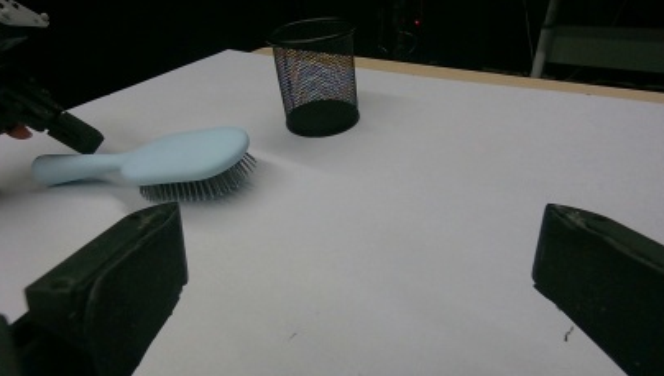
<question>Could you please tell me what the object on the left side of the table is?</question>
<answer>A light blue hairbrush.</answer>
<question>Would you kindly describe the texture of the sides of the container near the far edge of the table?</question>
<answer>Its sides are made of a fine, see-through black mesh.</answer>
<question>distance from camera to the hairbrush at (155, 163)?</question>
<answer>288 mm</answer>
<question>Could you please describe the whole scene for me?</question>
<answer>A light blue hairbrush and a black mesh pen cup sit on a white tabletop, with a dark background behind it. The dark jaws of a gripper come in from the lower left and lower right, and part of another dark device is visible at the left edge near the brush's handle.</answer>
